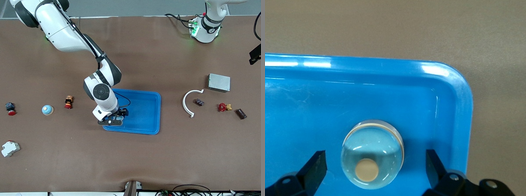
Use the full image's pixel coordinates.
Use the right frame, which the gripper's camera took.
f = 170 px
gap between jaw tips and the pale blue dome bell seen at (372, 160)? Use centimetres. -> 2.0 centimetres.
